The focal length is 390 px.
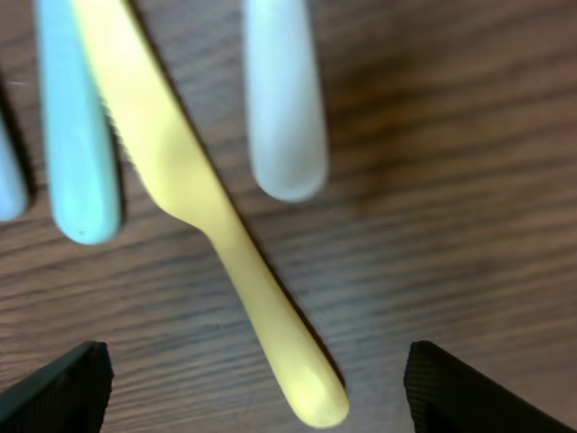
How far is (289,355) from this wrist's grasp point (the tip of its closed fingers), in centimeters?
5.5

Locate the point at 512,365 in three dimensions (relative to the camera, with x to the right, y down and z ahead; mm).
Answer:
(83, 55, 153)

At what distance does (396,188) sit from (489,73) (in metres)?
0.040

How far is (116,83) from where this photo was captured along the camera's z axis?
0.358 ft

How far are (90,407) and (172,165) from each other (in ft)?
0.229

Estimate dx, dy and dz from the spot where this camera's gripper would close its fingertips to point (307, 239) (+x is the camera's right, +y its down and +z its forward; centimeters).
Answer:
(1.5, -2.7, 3.7)

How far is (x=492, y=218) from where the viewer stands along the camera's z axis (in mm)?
130

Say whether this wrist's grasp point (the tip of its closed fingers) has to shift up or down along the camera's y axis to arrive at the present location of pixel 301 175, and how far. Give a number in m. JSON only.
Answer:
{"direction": "up", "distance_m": 0.047}

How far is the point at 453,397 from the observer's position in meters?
0.076

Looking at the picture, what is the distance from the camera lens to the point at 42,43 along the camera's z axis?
0.343 ft

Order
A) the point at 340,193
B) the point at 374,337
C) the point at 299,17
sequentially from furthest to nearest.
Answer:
the point at 374,337 → the point at 340,193 → the point at 299,17

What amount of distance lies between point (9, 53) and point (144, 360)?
117 mm

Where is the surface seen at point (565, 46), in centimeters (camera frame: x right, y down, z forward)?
(7.4, -4.6, 11.1)

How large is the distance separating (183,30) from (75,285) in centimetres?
9.7

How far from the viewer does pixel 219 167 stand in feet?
0.400

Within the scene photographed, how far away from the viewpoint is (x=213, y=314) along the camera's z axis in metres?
0.143

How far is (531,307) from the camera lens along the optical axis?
0.469 ft

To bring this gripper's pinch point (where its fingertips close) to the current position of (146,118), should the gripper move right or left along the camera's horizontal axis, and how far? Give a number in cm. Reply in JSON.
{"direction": "left", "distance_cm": 3.4}

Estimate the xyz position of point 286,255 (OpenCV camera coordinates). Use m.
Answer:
(-0.001, 0.013, 0.134)

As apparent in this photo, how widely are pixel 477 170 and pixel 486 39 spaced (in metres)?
0.037

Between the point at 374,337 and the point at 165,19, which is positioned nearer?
the point at 165,19

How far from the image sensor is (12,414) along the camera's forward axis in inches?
2.22

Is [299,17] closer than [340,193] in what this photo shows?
Yes

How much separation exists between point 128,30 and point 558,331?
0.173m

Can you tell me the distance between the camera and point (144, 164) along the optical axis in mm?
119

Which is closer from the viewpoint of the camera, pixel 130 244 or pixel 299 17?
pixel 299 17

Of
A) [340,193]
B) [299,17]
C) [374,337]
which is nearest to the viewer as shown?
[299,17]
